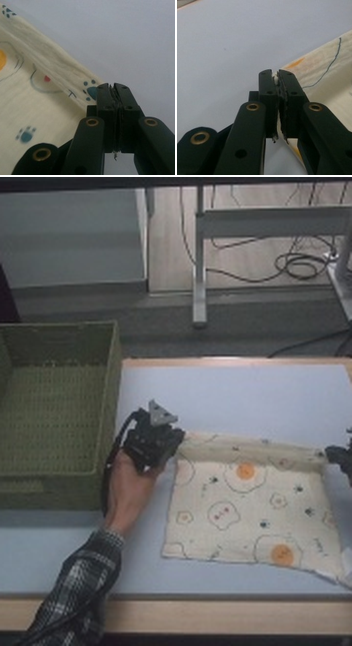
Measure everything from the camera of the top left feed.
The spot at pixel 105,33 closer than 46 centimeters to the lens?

yep

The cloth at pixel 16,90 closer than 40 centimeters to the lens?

yep

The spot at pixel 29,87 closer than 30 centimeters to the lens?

yep

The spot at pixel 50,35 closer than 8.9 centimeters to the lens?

nope

